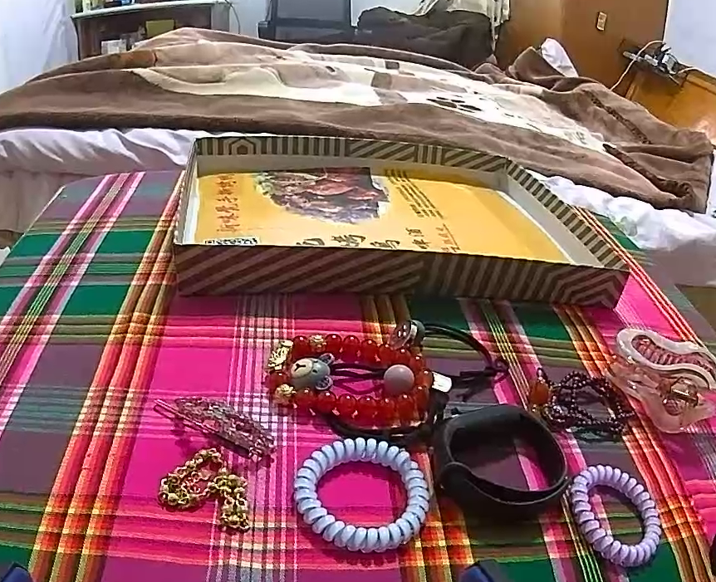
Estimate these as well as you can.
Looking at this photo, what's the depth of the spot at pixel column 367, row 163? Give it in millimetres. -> 512
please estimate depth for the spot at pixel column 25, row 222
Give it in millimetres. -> 685
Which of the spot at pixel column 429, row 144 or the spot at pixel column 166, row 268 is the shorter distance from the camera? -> spot at pixel column 166, row 268
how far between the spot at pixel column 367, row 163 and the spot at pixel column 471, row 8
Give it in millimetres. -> 2591
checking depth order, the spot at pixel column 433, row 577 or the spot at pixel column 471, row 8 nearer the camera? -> spot at pixel column 433, row 577
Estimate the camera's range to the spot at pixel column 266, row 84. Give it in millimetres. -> 1054
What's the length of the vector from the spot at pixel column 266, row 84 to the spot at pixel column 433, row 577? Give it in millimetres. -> 1073
